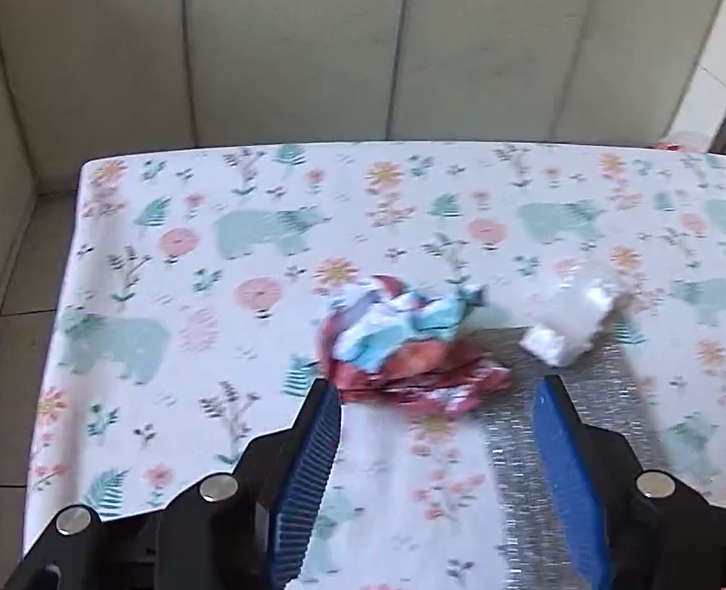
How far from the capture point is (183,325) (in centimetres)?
24.3

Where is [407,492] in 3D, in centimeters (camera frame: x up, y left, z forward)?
(-8.0, -1.6, 19.6)

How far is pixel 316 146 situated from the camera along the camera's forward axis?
32.0 cm

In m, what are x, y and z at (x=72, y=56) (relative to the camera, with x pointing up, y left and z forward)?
(0.414, 0.548, 0.756)

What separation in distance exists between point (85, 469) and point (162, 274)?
11.2 centimetres

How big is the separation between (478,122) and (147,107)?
27.31 inches

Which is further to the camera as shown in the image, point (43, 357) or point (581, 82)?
point (581, 82)

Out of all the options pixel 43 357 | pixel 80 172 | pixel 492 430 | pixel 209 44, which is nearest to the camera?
pixel 492 430

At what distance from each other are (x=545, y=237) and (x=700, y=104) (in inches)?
43.05

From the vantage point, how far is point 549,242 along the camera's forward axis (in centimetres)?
29.7

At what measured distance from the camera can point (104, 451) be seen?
0.641ft

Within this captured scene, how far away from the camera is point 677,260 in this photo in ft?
0.968

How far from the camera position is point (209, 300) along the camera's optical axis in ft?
0.832

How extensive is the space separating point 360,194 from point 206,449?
0.177 meters

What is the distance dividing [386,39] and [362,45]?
0.046 metres

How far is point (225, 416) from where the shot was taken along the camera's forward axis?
0.702ft

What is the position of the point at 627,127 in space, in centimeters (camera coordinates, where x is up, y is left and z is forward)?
(42.3, -66.2, 112.9)

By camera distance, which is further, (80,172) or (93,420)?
(80,172)

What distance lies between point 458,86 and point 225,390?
0.925 m

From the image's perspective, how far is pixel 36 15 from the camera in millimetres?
673

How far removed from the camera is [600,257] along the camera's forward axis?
29.2 cm

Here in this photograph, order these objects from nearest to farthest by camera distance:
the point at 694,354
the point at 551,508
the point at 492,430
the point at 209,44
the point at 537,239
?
the point at 551,508 → the point at 492,430 → the point at 694,354 → the point at 537,239 → the point at 209,44

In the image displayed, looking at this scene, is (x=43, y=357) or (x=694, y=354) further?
(x=43, y=357)
